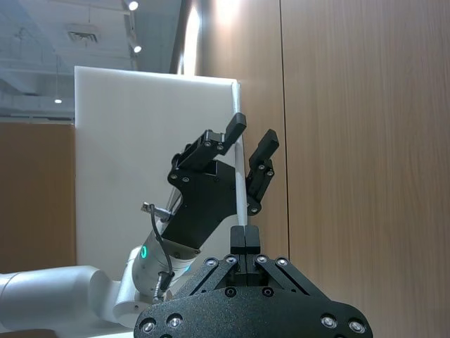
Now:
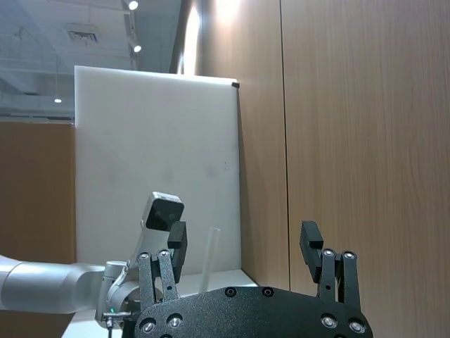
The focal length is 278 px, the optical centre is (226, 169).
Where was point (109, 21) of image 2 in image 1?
[109, 22]
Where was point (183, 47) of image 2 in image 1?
[183, 47]
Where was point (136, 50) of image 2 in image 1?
[136, 50]
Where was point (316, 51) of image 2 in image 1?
[316, 51]
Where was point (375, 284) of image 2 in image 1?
[375, 283]
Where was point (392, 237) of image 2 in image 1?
[392, 237]
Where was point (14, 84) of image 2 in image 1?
[14, 84]
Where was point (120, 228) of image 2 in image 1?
[120, 228]
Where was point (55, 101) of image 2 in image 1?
[55, 101]
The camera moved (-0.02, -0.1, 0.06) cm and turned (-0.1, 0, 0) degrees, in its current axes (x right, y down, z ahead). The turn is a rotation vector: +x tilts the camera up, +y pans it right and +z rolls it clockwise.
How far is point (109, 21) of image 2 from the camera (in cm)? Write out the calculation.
In image 1: (109, 22)
Lens distortion: small
With the camera's turn undone = (109, 22) rotated by (0.1, 0, 0) degrees = (109, 21)
Disparity in x = 109 - 109 = 0 px, too small to triangulate
Estimated depth: about 258.8 cm
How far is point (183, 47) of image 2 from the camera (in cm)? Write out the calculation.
In image 1: (183, 47)
Lens distortion: small
With the camera's turn undone = (183, 47) rotated by (0.1, 0, 0) degrees = (183, 46)
Disparity in y = 46 - 47 = -1 px, too small to triangulate
Estimated depth: about 232.2 cm
